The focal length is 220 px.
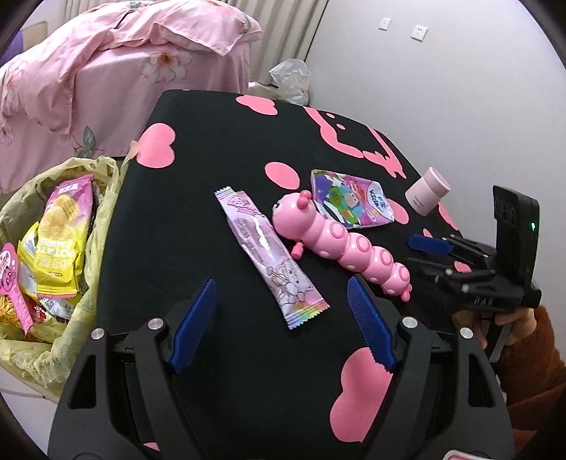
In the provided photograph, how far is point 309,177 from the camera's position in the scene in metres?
0.244

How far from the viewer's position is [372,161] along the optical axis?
0.344 m

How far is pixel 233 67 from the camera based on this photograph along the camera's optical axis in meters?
0.357

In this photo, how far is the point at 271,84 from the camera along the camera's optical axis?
186.4 centimetres

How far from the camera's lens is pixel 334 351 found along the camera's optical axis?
130mm

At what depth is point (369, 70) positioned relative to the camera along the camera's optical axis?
0.943m

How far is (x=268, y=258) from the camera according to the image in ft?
0.468

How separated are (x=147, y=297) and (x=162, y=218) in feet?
0.204

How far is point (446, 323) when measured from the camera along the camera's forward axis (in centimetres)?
18.0

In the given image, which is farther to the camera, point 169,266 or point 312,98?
point 312,98

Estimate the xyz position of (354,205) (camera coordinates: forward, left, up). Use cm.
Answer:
(21.2, -7.5, 2.1)

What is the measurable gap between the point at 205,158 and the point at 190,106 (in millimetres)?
133

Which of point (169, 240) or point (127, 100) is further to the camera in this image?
point (127, 100)

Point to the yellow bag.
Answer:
(53, 247)

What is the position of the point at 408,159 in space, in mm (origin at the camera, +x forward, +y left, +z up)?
(812, -565, 294)

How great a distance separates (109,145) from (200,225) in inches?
18.63

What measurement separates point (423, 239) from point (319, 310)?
0.571 feet

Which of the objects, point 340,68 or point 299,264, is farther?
point 340,68
